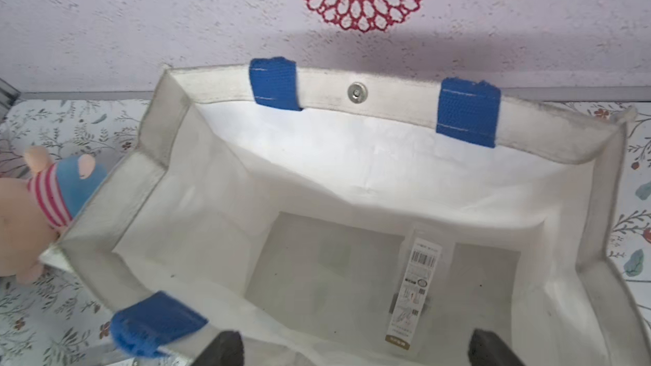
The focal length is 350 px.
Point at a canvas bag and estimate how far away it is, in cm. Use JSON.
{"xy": [331, 156], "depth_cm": 28.2}
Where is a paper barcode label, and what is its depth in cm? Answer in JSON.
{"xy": [425, 253], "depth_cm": 31.2}
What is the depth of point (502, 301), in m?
0.356
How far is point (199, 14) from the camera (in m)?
0.480
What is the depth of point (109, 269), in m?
0.207
